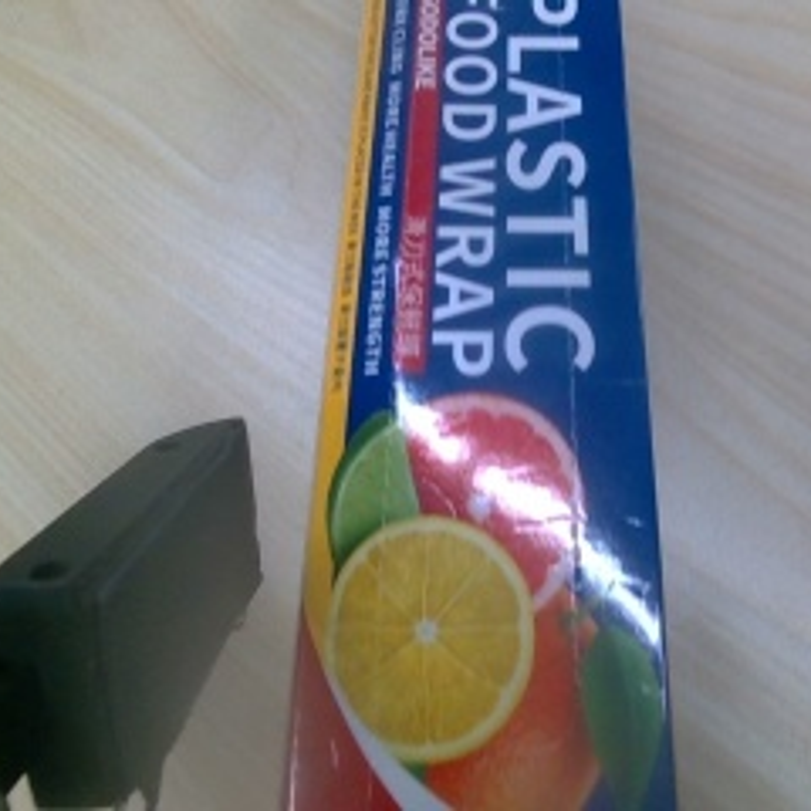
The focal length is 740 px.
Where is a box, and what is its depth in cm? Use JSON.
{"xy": [481, 701], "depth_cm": 9.8}
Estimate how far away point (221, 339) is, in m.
0.181
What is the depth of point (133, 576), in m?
0.066
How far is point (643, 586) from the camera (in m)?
0.102
